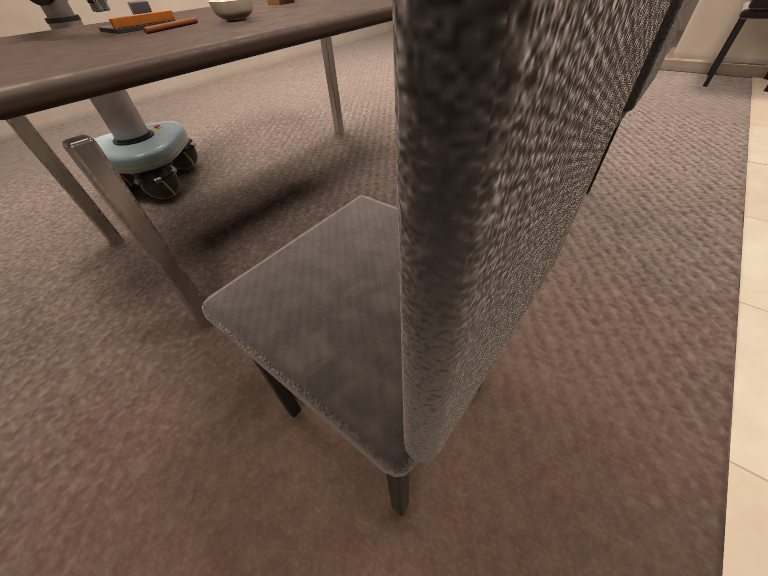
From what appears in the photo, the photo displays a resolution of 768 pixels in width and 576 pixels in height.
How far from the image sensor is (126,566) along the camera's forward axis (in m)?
0.67

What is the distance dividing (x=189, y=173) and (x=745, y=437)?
2.60 m

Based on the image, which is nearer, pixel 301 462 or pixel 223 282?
pixel 301 462

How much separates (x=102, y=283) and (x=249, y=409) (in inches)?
36.77

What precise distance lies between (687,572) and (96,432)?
4.601 feet

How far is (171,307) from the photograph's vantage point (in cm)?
118.1

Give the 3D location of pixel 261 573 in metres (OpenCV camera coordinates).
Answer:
(-0.249, 0.581, 0.651)

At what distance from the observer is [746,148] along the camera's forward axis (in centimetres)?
178.8

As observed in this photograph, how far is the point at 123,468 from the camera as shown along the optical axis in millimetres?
804

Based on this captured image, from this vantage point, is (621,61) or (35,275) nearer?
(621,61)

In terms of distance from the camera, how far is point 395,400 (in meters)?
0.40

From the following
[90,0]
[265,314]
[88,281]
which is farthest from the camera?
[88,281]

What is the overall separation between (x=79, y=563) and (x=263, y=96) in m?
3.37

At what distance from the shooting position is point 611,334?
998mm

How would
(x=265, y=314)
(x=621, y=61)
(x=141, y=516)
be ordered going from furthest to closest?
(x=141, y=516) → (x=265, y=314) → (x=621, y=61)

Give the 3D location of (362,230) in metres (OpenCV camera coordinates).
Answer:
(-0.044, -0.118, 0.655)

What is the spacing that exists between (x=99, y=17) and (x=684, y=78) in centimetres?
495.0

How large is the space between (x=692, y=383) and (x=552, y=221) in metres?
0.97

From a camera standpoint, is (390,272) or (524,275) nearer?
(524,275)

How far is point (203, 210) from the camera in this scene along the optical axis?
5.393ft

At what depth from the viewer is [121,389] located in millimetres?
958

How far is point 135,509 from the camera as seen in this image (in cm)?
74.1

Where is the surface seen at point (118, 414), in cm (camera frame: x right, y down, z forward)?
(-75.1, 35.8, 90.4)
